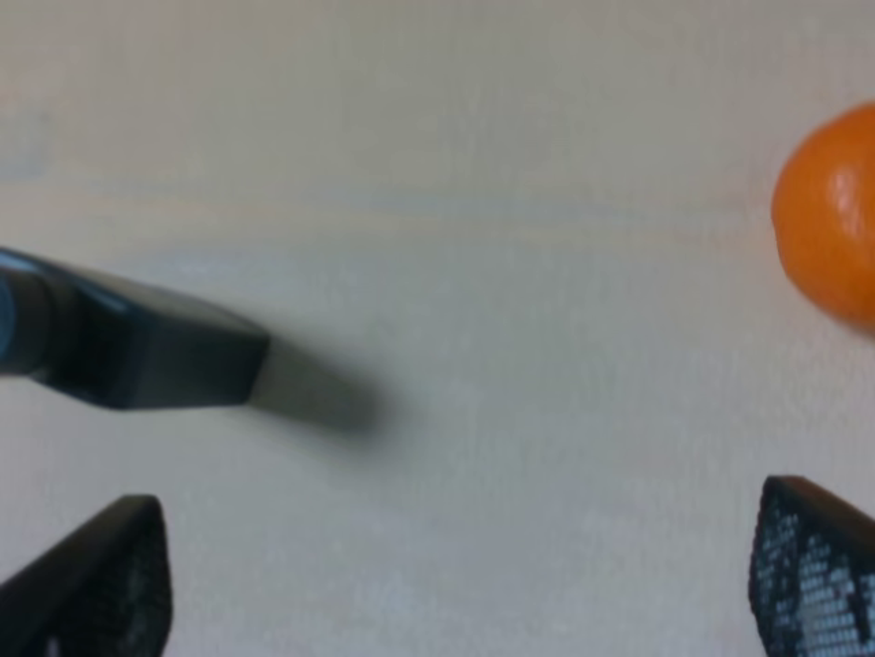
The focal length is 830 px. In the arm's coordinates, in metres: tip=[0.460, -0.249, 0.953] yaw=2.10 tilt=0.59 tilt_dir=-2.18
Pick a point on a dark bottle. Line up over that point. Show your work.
Dark bottle: pixel (116, 342)
Spot straight below the gripper: (575, 474)
Error right in the image ≈ -0.131 m
Error up in the image ≈ 0.044 m
Image right, in the arm's axes = (cos(yaw), sin(yaw)) = (cos(2.10), sin(2.10)) = (-0.505, 0.863)
Image up, in the arm's axes = (-sin(yaw), cos(yaw)) = (-0.863, -0.505)
Move = error right × image right + error up × image up = -0.131 × (-0.505, 0.863) + 0.044 × (-0.863, -0.505) = (0.028, -0.135) m
Goal = tip + move = (0.460, -0.249) + (0.028, -0.135) = (0.488, -0.384) m
Length of the move = √(0.028² + (-0.135)²) = 0.138 m
Lined up to begin with (within 0.02 m)? 0.138 ≥ 0.02, so no
